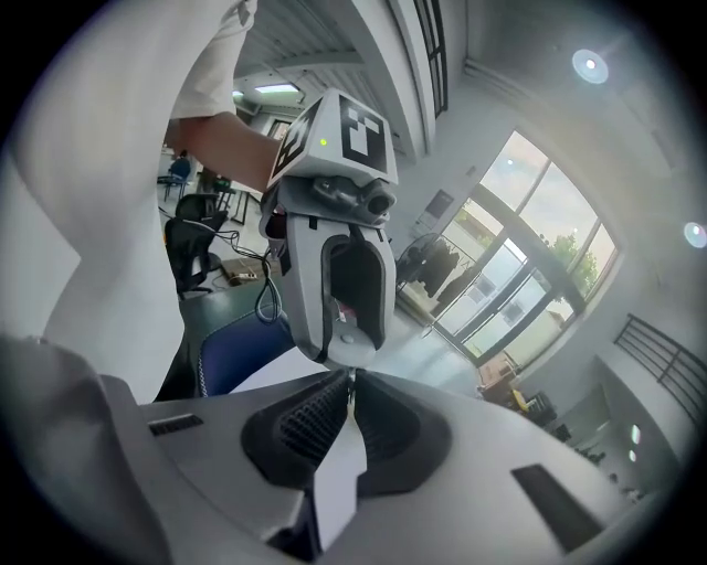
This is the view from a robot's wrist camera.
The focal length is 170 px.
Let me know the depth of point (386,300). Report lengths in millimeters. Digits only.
145
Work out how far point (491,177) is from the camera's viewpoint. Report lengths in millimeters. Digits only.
2191
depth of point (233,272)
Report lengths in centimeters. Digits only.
173.8
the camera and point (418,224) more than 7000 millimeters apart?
No.
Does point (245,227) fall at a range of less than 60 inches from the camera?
No.
